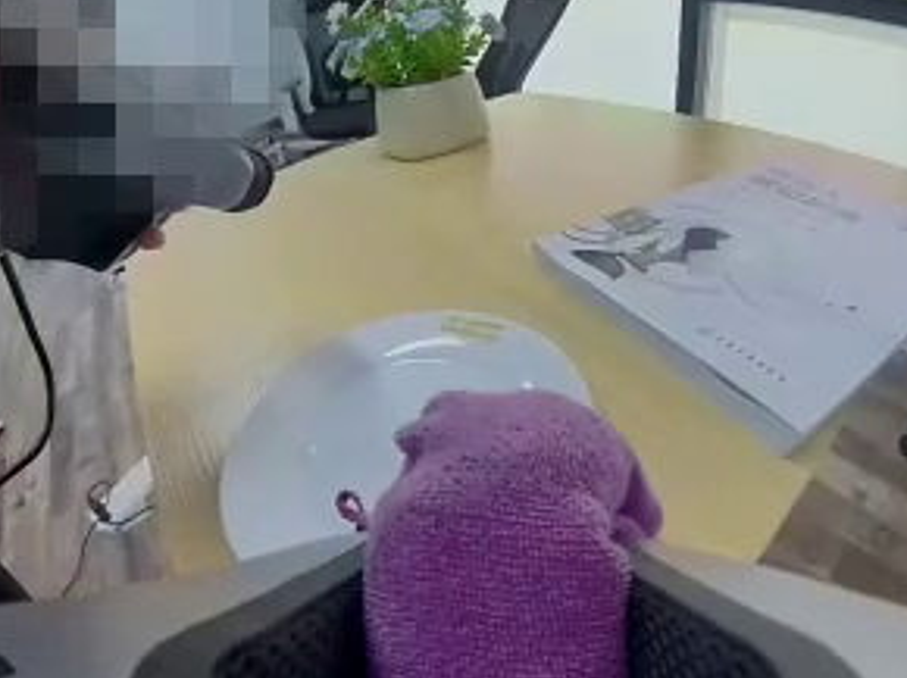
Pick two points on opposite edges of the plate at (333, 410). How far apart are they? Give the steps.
True size ≈ 15.7 cm
Opposite edges: (219, 499), (530, 331)
Size in the image = √((530 − 219)² + (499 − 331)²) = 353 px
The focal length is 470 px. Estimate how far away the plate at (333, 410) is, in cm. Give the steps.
Depth = focal length × true size / size in the image = 470 × 15.7 / 353 = 20.9 cm
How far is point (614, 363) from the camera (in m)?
0.216
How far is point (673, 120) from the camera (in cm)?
52.6
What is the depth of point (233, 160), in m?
0.152
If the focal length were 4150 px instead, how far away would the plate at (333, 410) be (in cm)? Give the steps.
Depth = focal length × true size / size in the image = 4150 × 15.7 / 353 = 184.6 cm
